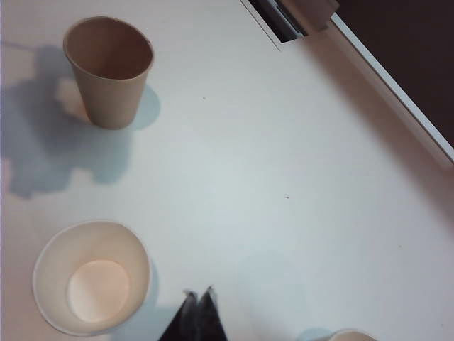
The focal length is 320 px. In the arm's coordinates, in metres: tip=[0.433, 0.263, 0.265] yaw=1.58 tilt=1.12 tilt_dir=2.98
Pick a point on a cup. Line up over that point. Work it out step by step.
Cup: pixel (109, 55)
Going straight down, the gripper lands at: (131, 336)
Error right in the image ≈ -0.072 m
Error up in the image ≈ 0.246 m
Image right, in the arm's axes = (cos(yaw), sin(yaw)) = (cos(1.58), sin(1.58)) = (-0.009, 1.000)
Image up, in the arm's axes = (-sin(yaw), cos(yaw)) = (-1.000, -0.009)
Move = error right · image right + error up · image up = -0.072 · (-0.009, 1.000) + 0.246 · (-1.000, -0.009) = (-0.245, -0.074) m
Goal = tip + move = (0.433, 0.263) + (-0.245, -0.074) = (0.188, 0.189) m
Distance to move = √((-0.245)² + (-0.074)²) = 0.256 m
Lined up to begin with (within 0.02 m)? 0.256 ≥ 0.02, so no
